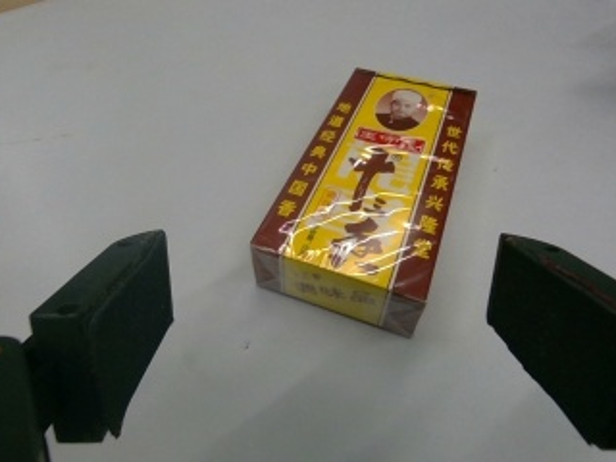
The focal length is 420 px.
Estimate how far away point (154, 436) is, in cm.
12.2
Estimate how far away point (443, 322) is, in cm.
14.2
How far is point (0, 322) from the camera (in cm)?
14.6
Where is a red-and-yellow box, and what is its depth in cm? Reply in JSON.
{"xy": [347, 239], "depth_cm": 13.6}
